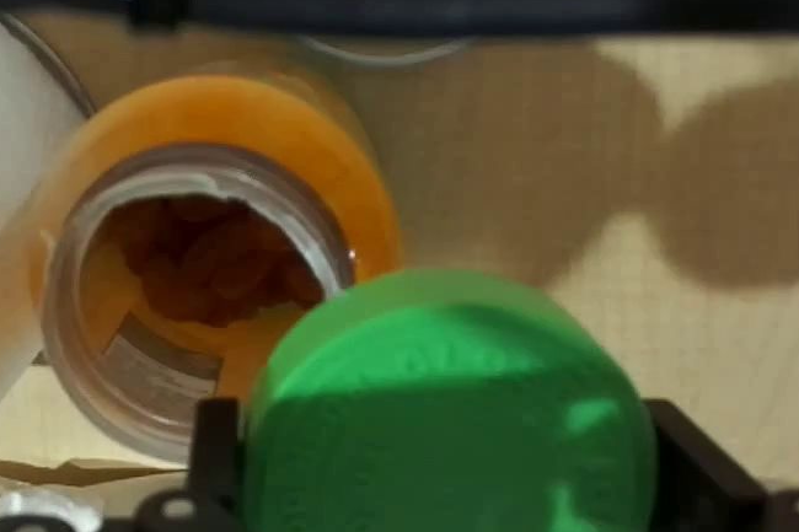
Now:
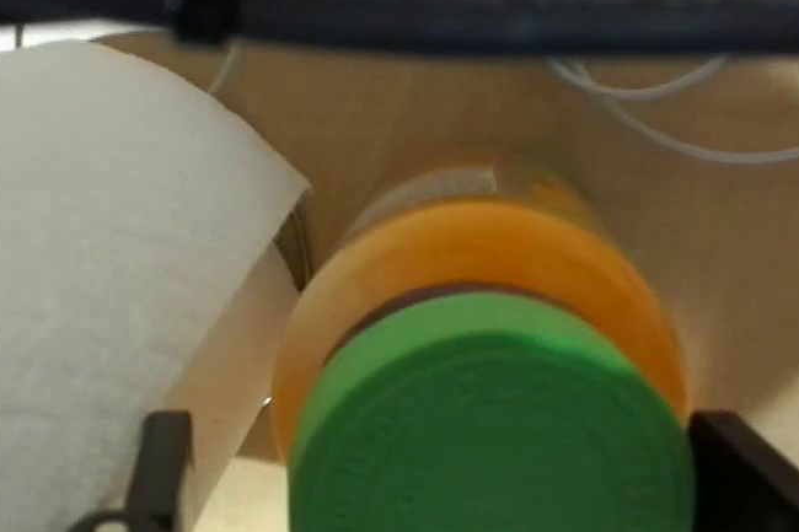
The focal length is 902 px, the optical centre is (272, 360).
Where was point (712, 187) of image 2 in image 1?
[368, 89]
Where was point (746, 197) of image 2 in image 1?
[398, 97]
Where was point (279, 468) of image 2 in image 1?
[12, 382]
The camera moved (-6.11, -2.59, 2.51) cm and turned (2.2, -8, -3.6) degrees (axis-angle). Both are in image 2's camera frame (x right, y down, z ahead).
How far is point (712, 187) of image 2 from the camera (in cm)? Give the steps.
In image 1: (368, 89)
Lens distortion: small
Corrected for the turn = (368, 89) rotated by (-2.2, 8, 3.6) degrees = (513, 130)
Parallax in x = 513 - 712 = -199 px
Pixels from centre = 513 - 272 = 241 px
Depth = (focal length * move right - pixels from centre * move ahead) / parallax = (902 * (-6.11) - 241 * 2.51) / (-199) = (-5511.22 - 604.91) / (-199) = -6116.13 / (-199) = 30.7 cm
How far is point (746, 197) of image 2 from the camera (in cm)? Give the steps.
In image 1: (398, 97)
Lens distortion: small
Corrected for the turn = (398, 97) rotated by (-2.2, 8, 3.6) degrees = (544, 139)
Parallax in x = 544 - 746 = -202 px
Pixels from centre = 544 - 272 = 272 px
Depth = (focal length * move right - pixels from centre * move ahead) / parallax = (902 * (-6.11) - 272 * 2.51) / (-202) = (-5511.22 - 682.72) / (-202) = -6193.94 / (-202) = 30.7 cm
